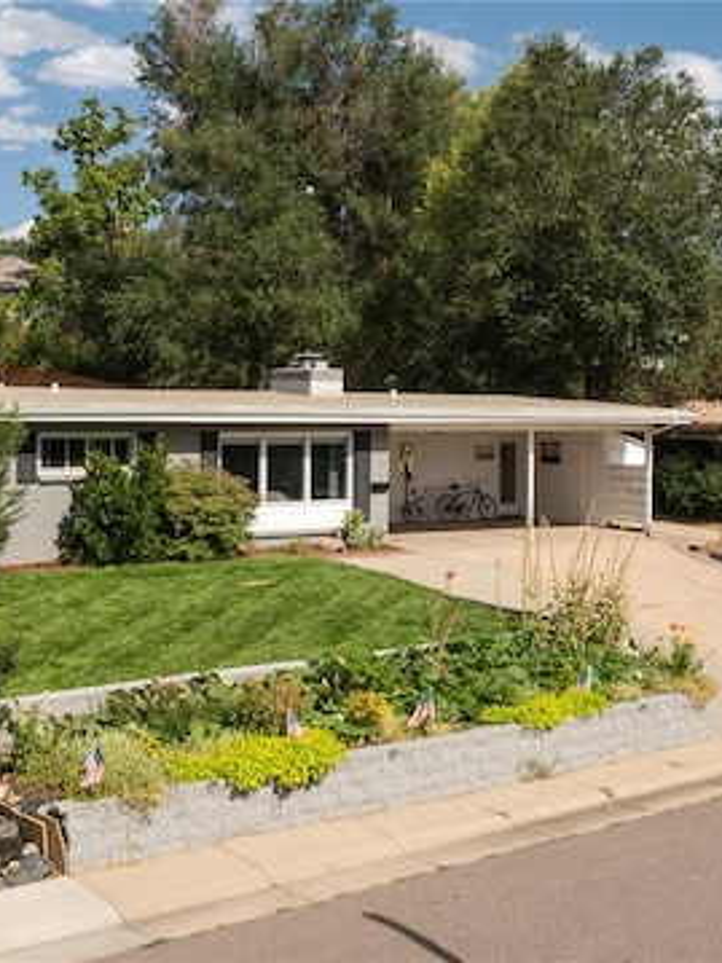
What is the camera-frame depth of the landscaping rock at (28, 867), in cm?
818.0
